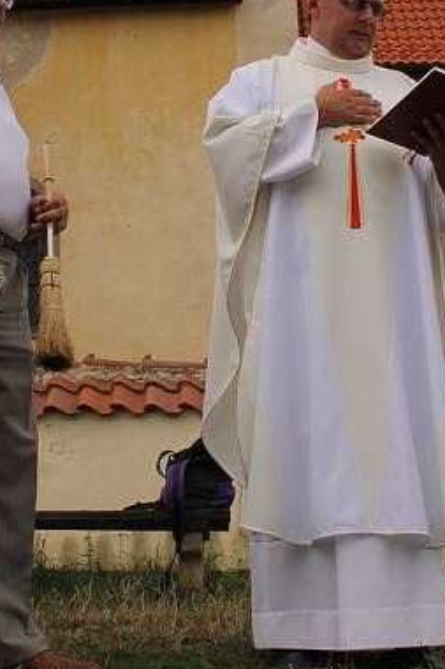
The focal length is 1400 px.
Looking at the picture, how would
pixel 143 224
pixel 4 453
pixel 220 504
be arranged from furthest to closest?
pixel 143 224
pixel 220 504
pixel 4 453

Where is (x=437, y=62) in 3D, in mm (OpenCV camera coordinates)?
(2344, -2970, 15259)

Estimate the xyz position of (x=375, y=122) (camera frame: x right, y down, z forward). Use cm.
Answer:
(53, -74, 485)

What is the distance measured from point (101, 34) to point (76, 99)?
0.80 m

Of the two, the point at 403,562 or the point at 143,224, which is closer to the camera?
the point at 403,562

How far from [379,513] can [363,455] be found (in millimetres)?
198

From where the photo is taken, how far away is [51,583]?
784 cm

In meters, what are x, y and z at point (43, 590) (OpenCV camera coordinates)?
(-0.92, 1.30, 7.17)

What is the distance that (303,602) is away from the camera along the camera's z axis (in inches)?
180

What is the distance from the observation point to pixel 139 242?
1472 cm

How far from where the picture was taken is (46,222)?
14.8ft

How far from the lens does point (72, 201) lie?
14.9 meters

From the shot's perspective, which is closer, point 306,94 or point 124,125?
point 306,94

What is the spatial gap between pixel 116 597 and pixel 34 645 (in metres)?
2.22

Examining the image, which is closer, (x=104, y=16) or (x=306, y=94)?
(x=306, y=94)

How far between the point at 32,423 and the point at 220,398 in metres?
0.81

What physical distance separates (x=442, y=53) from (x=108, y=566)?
835cm

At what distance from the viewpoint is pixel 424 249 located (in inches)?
196

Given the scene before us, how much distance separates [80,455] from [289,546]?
526cm

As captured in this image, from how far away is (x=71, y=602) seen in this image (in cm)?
617

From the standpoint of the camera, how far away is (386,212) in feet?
16.2

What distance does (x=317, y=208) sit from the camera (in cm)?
494

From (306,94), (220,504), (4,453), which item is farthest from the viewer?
(220,504)
